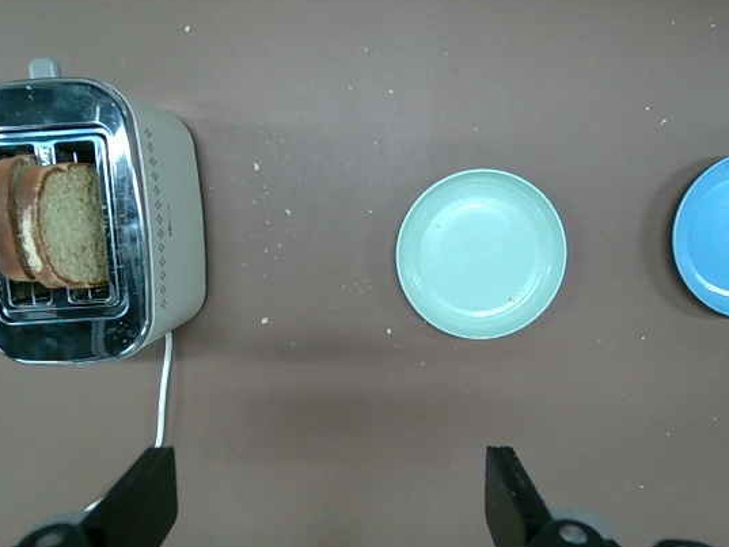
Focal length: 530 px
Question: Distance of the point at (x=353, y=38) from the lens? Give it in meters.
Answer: 0.601 metres

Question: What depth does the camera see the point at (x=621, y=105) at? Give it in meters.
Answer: 0.610 metres

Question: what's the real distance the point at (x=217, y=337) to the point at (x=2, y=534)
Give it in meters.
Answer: 0.383 metres

